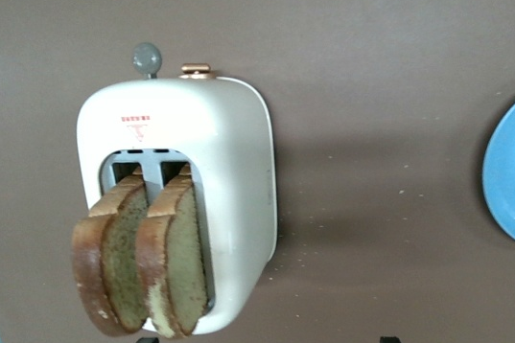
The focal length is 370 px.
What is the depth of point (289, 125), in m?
0.42
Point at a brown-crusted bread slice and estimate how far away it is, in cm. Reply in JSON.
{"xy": [106, 279], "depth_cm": 24.3}
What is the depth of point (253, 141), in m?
0.34
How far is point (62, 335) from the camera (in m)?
0.57
